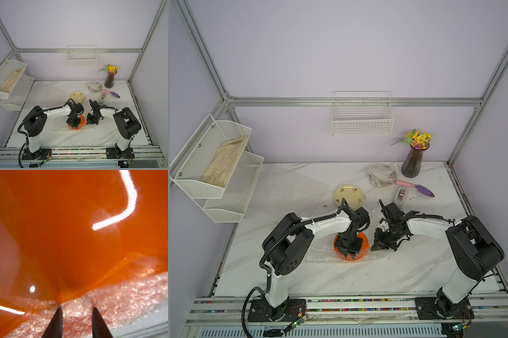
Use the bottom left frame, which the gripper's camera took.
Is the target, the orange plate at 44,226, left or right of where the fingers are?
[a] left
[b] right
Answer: [a]
